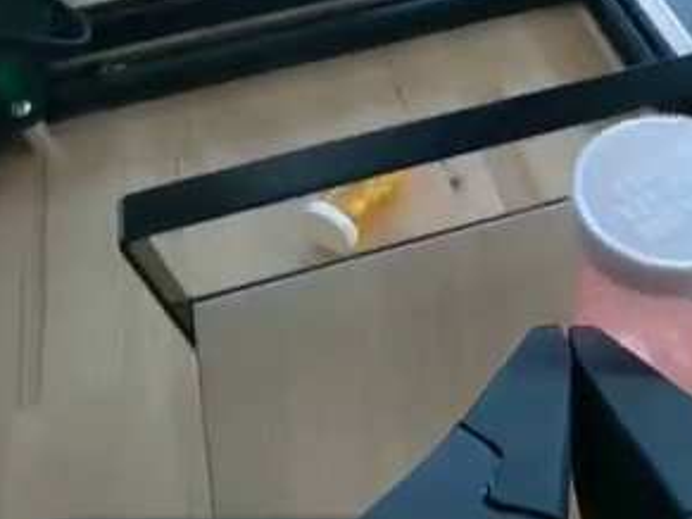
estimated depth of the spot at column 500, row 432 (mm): 73
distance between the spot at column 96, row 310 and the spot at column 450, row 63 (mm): 219
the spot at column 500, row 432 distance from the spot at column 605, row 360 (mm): 23
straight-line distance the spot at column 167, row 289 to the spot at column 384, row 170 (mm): 49
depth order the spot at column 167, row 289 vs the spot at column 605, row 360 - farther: spot at column 167, row 289
